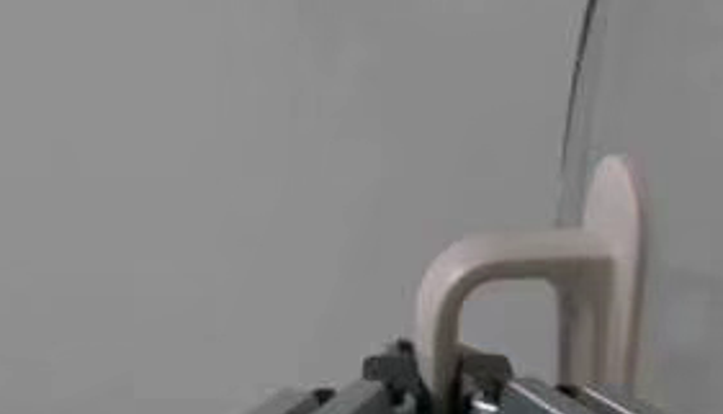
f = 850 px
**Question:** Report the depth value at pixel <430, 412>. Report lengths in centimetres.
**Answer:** 21.8 cm

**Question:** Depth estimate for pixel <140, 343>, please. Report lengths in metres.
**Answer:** 0.644 m

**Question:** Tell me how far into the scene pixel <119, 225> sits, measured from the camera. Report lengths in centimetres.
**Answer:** 63.3 cm

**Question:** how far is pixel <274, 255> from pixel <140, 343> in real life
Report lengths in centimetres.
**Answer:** 12.7 cm

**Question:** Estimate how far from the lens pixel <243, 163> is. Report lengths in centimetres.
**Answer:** 60.5 cm

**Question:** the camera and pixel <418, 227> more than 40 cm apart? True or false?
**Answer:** True

